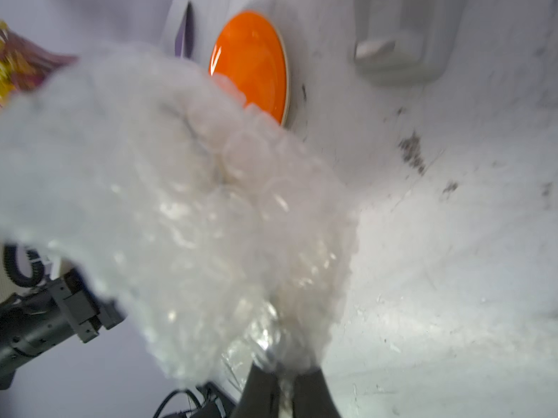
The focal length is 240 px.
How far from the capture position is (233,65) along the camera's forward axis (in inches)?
11.41

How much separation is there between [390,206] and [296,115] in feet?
0.42

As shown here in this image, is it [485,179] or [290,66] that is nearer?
[485,179]

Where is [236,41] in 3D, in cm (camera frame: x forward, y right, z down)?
(27.3, -4.9, -18.0)

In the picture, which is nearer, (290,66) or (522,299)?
(522,299)

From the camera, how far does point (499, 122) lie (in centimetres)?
13.2

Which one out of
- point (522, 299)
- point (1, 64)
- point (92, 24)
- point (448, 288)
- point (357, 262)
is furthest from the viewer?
point (92, 24)

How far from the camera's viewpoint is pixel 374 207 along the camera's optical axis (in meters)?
0.20

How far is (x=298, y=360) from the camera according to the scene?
0.07 metres

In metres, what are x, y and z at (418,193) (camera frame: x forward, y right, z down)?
(0.169, 0.100, -0.010)

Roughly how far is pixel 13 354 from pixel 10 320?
32 millimetres

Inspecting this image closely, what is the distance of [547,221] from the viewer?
0.405 feet

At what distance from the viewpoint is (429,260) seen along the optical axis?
171 millimetres

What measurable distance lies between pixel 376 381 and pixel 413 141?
200 millimetres

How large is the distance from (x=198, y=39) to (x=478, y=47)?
1.253 feet

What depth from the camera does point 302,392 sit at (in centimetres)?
6.4

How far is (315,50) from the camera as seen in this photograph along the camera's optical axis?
0.22 metres
